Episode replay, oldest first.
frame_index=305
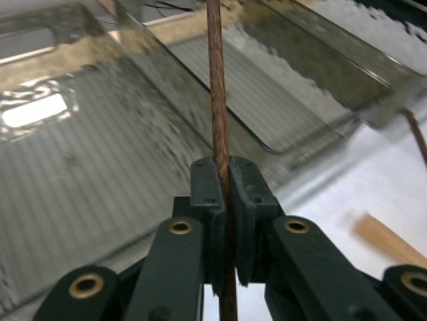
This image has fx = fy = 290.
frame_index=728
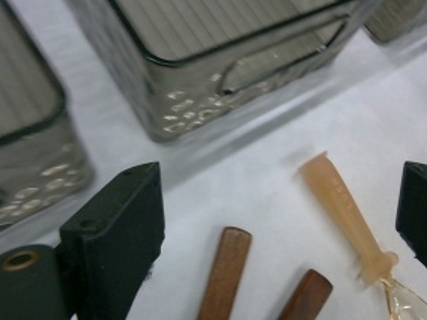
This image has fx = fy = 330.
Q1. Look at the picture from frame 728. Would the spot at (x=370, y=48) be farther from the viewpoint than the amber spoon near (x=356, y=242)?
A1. Yes

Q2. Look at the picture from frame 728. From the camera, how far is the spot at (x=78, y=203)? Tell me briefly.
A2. 0.174 m or so.

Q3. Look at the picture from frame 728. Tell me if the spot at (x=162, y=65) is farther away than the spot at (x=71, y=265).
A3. Yes

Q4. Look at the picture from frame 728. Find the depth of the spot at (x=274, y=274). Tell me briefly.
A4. Depth: 0.176 m.

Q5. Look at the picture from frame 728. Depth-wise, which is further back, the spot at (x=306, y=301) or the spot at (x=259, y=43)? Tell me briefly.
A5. The spot at (x=306, y=301) sits farther back.

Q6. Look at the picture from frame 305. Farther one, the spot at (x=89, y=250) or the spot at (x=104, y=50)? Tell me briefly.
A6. The spot at (x=104, y=50), by depth.

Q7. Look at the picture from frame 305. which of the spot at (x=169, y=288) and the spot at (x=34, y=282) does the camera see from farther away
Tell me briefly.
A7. The spot at (x=34, y=282) is deeper.

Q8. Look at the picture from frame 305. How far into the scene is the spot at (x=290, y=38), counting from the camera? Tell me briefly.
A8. Maybe 0.328 m.

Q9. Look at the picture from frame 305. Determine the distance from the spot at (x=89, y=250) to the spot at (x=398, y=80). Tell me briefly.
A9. That's roughly 0.328 m.

